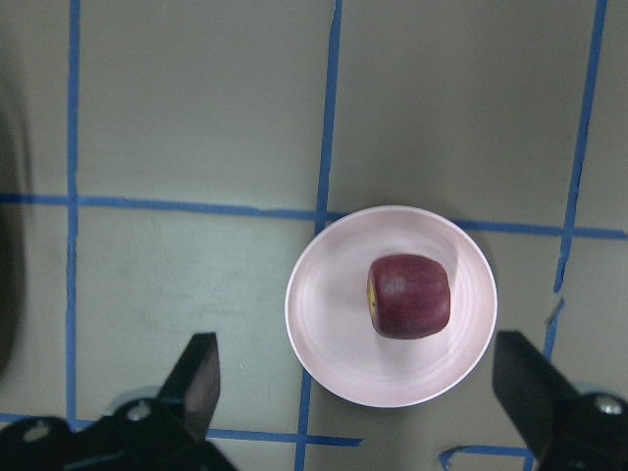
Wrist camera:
The scene depth at the spot at column 397, row 452 is 19.0 inches.
In the depth comparison of the spot at column 193, row 400 and the spot at column 550, row 40, the closer one is the spot at column 193, row 400.
The scene depth at the spot at column 342, row 418 is 18.7 inches.
The spot at column 342, row 418 and the spot at column 453, row 379 sit about 4.8 inches from each other.
From the viewpoint of this photo, the spot at column 85, row 175 is 17.2 inches away.
The real-world distance between the spot at column 397, row 452 and the spot at column 193, row 400 is approximately 16.7 inches.
The spot at column 453, row 379 has a depth from the camera of 17.4 inches.
